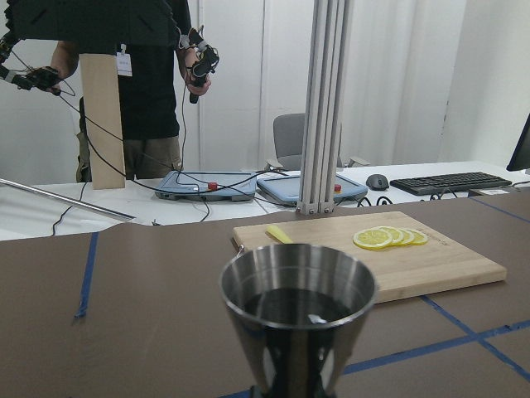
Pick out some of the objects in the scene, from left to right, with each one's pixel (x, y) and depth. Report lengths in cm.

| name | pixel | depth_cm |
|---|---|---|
| wooden plank | [98, 72] | 110.2 |
| metal rod | [110, 213] | 90.5 |
| blue gray plastic case | [235, 186] | 114.9 |
| yellow-handled knife | [274, 230] | 60.8 |
| blue gray plastic case | [286, 190] | 114.9 |
| aluminum extrusion post | [330, 36] | 63.4 |
| lemon slice | [376, 238] | 58.9 |
| black computer mouse | [378, 182] | 129.2 |
| lemon slice | [397, 234] | 60.0 |
| lemon slice | [408, 236] | 59.8 |
| lemon slice | [420, 238] | 60.3 |
| black computer keyboard | [438, 184] | 130.6 |
| wooden cutting board | [443, 264] | 53.4 |

